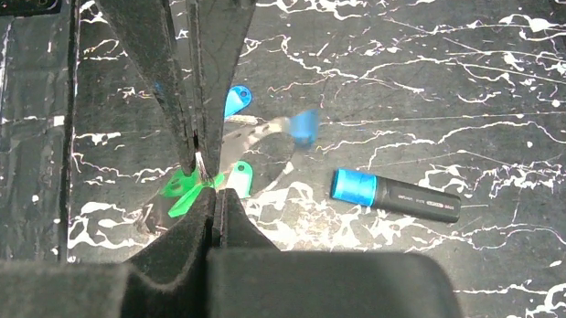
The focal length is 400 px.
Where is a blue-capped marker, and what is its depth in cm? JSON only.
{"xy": [368, 190], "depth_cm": 32.8}
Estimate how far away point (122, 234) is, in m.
0.343
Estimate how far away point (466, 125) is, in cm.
35.4
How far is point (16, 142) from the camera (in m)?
0.367
